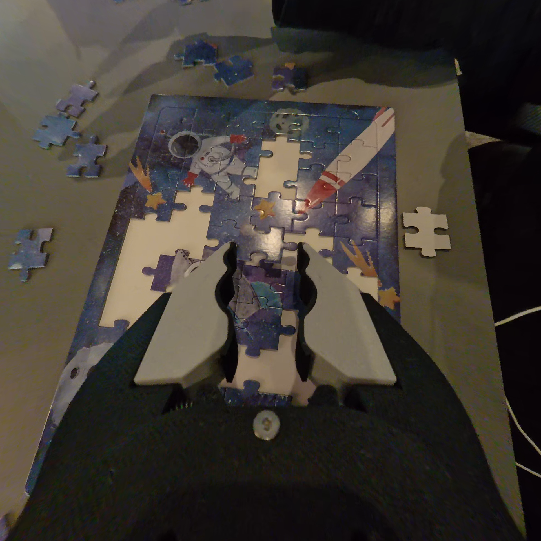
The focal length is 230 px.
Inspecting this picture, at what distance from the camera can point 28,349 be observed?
6.00 inches

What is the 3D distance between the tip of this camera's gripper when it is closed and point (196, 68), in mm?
198

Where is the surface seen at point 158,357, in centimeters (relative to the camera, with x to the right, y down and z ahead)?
(-3.4, 2.6, 6.9)

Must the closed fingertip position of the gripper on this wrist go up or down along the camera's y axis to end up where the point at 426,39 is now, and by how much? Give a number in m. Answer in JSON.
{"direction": "up", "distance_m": 0.178}

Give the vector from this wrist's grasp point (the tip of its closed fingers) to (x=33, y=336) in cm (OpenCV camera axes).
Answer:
(-16.1, 5.9, 0.2)

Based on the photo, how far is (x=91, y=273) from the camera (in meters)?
0.165

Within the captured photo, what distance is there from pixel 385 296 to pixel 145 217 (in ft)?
0.607

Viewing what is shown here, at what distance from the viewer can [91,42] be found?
22.8 cm

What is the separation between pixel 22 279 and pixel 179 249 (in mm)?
115

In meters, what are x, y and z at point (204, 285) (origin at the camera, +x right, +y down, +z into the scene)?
(-0.029, 0.006, 0.098)

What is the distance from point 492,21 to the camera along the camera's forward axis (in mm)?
174

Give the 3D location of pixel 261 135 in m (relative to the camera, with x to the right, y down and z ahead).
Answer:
(-0.007, -0.114, 0.191)

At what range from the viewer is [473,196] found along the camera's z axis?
0.559ft

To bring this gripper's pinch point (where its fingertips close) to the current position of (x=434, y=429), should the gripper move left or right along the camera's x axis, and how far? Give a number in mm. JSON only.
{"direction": "right", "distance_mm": 38}

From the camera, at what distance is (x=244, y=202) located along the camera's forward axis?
175mm

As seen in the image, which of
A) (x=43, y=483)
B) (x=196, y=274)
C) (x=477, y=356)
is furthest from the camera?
(x=477, y=356)

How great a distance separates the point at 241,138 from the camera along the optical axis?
191 mm

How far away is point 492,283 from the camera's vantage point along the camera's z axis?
0.526ft

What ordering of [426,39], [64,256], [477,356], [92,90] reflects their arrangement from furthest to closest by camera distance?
[92,90], [426,39], [64,256], [477,356]

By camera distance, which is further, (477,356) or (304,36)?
(304,36)

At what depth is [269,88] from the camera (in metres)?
0.204

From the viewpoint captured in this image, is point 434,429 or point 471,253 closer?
point 434,429

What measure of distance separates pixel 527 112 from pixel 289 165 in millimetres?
285

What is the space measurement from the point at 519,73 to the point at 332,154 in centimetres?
18.7

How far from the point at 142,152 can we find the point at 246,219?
0.110 m

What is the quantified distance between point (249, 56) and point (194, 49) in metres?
0.056

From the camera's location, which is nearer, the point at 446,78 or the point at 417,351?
the point at 417,351
